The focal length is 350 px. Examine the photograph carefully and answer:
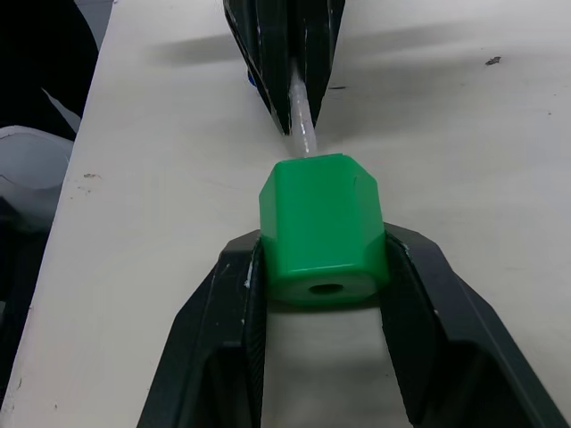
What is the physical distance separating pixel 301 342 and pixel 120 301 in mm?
52

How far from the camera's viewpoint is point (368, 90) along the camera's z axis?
12.7cm

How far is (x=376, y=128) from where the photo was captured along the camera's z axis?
0.386 feet

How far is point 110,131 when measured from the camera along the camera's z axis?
0.131 meters

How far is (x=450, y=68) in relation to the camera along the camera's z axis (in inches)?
5.11

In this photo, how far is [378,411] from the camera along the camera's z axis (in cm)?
7.8

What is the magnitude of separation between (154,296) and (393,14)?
14.3cm

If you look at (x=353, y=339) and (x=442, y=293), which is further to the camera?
(x=353, y=339)

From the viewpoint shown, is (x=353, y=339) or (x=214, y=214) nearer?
(x=353, y=339)

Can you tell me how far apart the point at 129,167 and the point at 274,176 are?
0.209 feet

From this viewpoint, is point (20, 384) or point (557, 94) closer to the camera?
point (20, 384)

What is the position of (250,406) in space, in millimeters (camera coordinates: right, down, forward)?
(-6, 36, 63)

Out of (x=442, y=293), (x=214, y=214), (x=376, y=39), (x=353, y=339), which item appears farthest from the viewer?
(x=376, y=39)

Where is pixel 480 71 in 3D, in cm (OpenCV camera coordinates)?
(7.2, -5.2, 12.8)

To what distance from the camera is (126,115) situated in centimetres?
13.5

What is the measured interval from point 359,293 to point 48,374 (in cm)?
8.3

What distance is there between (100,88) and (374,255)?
0.436 ft

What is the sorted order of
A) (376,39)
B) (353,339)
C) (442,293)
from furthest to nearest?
(376,39)
(353,339)
(442,293)

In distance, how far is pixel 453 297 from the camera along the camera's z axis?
0.062 m

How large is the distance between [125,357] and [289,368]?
1.68 inches

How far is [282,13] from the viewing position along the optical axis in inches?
3.82

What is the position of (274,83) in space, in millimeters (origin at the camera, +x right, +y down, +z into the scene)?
(-3, -37, 101)

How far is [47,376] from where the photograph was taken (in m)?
0.089
